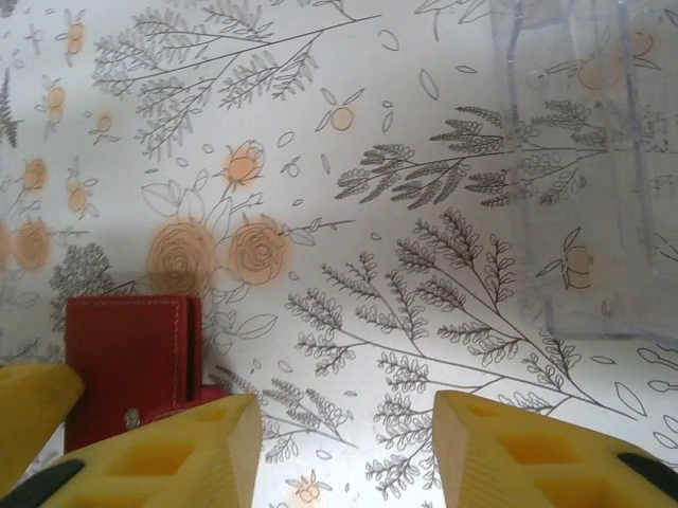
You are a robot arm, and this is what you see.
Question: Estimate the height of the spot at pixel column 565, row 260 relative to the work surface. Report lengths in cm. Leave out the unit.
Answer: 0.0

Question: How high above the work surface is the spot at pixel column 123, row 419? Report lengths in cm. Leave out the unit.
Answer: 1.7

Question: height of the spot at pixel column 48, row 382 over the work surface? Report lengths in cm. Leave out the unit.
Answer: 3.2

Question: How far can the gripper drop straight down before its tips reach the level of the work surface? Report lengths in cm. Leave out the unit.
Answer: 6.1

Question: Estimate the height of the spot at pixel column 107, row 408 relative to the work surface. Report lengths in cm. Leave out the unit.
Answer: 1.7

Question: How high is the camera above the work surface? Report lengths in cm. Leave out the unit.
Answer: 14.9

